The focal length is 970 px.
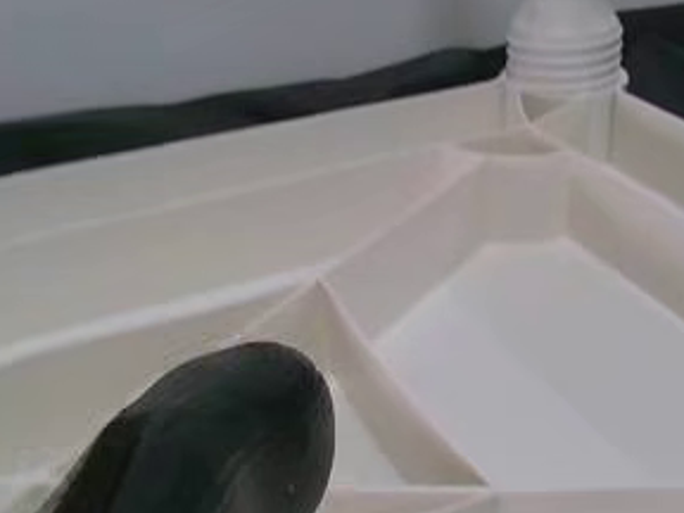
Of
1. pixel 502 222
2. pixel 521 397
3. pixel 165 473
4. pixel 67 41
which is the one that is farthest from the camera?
pixel 67 41

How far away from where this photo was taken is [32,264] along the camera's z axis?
0.301 m

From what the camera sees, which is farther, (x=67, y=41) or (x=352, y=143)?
(x=67, y=41)

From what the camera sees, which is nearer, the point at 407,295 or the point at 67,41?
the point at 407,295

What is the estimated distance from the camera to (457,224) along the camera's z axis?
32.6 cm

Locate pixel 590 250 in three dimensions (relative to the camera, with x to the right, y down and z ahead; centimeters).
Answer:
(8.7, -0.2, 33.2)

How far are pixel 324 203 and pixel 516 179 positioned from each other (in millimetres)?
68

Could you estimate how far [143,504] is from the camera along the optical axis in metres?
0.067

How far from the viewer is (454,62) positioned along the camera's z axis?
501 millimetres

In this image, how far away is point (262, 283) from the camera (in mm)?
307

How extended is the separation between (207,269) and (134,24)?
240mm

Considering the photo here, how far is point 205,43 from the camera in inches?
20.48

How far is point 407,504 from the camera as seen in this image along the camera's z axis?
200 millimetres

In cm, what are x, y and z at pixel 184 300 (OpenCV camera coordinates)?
(-4.7, 1.4, 30.4)

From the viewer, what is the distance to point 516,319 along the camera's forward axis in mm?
292

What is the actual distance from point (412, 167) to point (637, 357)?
111mm

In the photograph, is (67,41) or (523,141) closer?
(523,141)

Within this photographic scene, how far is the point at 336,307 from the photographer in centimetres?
28.0

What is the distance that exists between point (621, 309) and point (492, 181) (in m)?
0.071

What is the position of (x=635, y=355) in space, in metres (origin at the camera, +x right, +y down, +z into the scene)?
(0.084, 0.028, 0.270)

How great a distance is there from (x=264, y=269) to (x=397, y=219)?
4.5 cm

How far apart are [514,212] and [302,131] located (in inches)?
3.03

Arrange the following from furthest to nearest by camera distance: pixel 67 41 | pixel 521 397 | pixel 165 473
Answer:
1. pixel 67 41
2. pixel 521 397
3. pixel 165 473
